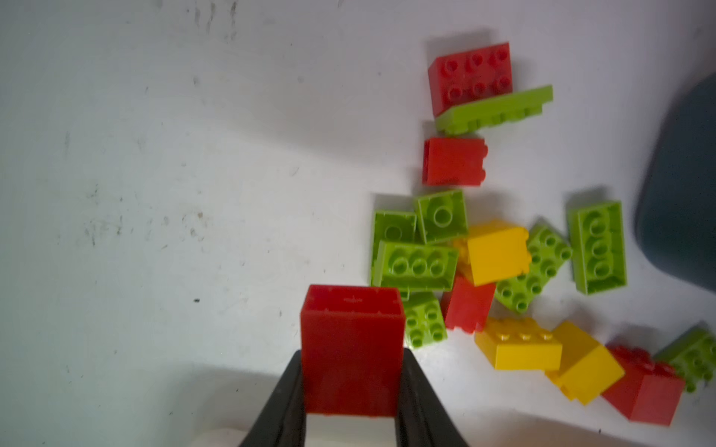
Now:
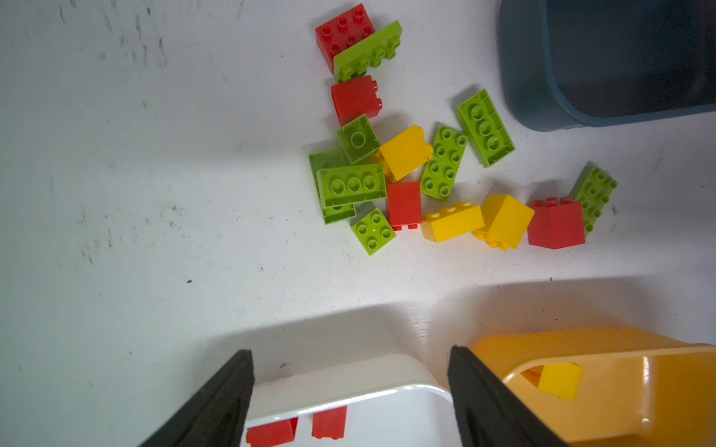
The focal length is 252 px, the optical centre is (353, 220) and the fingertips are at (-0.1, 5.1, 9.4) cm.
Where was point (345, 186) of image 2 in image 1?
[408, 267]
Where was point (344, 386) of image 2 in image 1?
out of view
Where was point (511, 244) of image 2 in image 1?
[580, 397]
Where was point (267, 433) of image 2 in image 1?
out of view
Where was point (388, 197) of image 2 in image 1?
[453, 292]
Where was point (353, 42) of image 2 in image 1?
[480, 93]
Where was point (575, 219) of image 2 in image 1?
[670, 400]
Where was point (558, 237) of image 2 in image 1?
[641, 409]
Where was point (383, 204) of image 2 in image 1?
[442, 294]
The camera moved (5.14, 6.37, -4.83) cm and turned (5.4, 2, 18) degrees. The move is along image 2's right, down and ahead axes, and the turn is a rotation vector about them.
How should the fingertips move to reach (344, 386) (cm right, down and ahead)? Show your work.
Same point in image 1: out of view, so can't triangulate
Estimated depth ≈ 21.0 cm
Right of the camera ≈ -0.7 cm
Down from the camera ≈ 13.0 cm
From the fingertips = (right, down, depth) - fingertips = (-0.7, 13.0, 21.0) - (-0.1, 5.1, 9.4) = (-0.6, 7.9, 11.6) cm
Between the fingers? no
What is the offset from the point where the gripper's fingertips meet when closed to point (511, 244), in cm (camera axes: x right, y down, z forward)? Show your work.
Same point in image 1: (580, 397)
Lens distortion: small
With the camera's turn undone = (580, 397) rotated by (-5.4, -2, -18) degrees = (625, 345)
Parallax in x = 625 - 511 = 114 px
Pixels from centre = 625 - 353 = 272 px
Depth = (focal length × move right - pixels from centre × move ahead) / parallax = (252 × 5.14 - 272 × (-4.83)) / 114 = (1295.28 - (-1313.76)) / 114 = 2609.04 / 114 = 22.9 cm
Right of the camera ≈ 14.5 cm
Down from the camera ≈ 2.1 cm
From the fingertips = (right, down, depth) - fingertips = (14.5, 2.1, 22.9) - (-0.1, 5.1, 9.4) = (14.6, -3.0, 13.5) cm
Between the fingers? no
